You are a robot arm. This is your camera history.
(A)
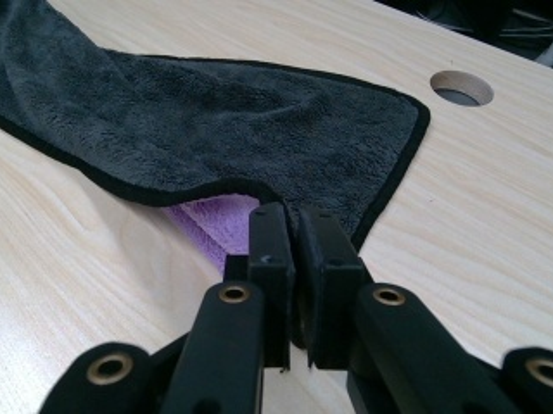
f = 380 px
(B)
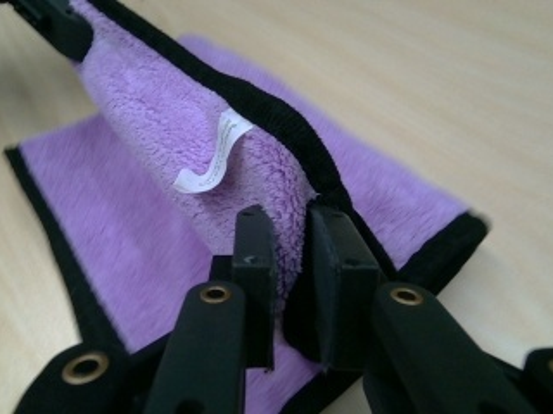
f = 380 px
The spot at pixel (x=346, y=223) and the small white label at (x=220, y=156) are 1.6 in apart.
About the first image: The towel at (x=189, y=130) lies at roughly 10.2 in from the camera.
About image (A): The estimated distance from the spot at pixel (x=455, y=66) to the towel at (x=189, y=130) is 9.4 in.
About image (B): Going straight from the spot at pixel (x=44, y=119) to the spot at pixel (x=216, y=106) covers 7.3 in.
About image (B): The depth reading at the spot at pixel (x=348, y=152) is 8.0 in.
